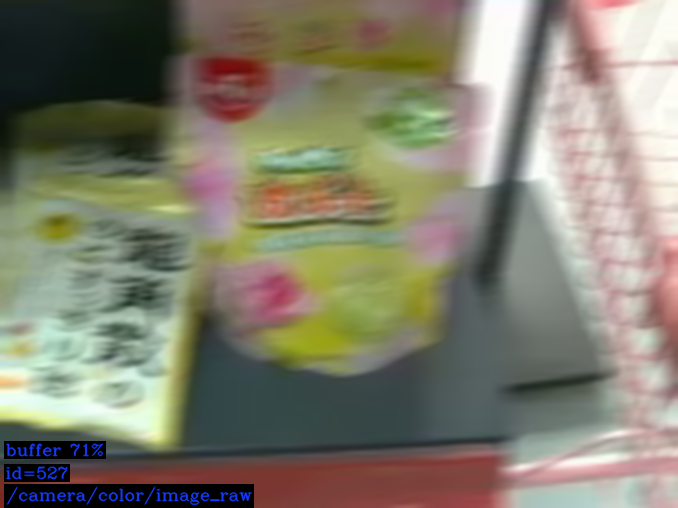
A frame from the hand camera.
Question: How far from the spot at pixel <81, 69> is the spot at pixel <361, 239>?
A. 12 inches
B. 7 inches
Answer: A. 12 inches

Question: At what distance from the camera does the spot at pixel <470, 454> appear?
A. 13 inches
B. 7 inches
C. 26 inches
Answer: C. 26 inches

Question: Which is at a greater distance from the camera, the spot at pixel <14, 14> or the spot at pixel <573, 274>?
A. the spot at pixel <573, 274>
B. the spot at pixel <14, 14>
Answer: A. the spot at pixel <573, 274>

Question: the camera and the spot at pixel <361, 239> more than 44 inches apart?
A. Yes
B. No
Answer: B. No

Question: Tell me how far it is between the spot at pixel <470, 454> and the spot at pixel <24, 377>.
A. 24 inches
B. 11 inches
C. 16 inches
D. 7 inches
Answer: B. 11 inches

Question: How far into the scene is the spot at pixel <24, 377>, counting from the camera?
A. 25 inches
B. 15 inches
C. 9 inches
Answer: A. 25 inches

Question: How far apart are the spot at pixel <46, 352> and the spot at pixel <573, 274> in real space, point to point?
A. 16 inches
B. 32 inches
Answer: B. 32 inches

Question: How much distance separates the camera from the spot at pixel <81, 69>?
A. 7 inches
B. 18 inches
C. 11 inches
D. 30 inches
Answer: D. 30 inches

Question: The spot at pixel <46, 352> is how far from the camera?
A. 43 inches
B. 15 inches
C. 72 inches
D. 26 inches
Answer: D. 26 inches

